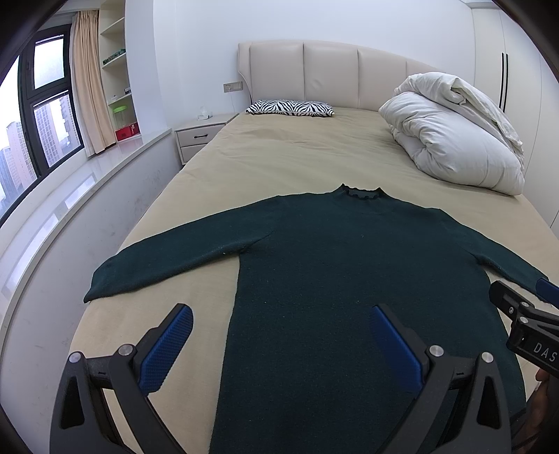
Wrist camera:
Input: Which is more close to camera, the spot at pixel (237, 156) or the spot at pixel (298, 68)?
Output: the spot at pixel (237, 156)
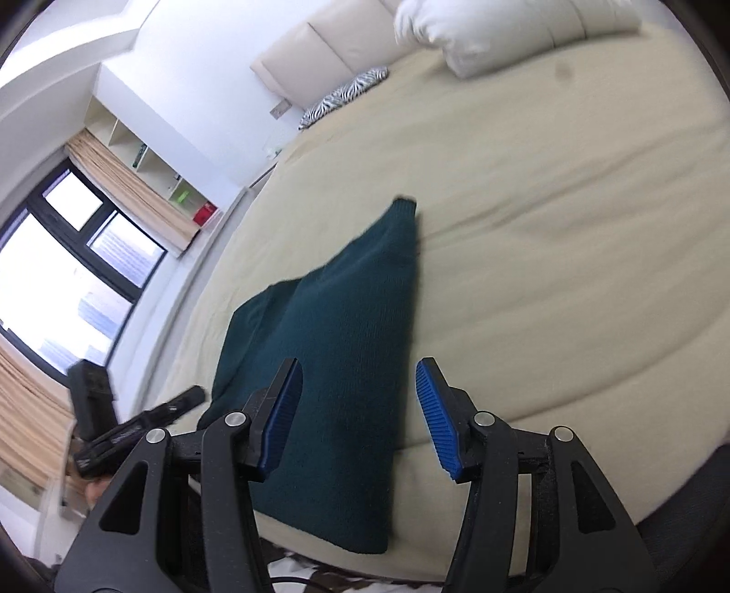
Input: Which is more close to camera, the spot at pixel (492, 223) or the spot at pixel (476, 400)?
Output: the spot at pixel (476, 400)
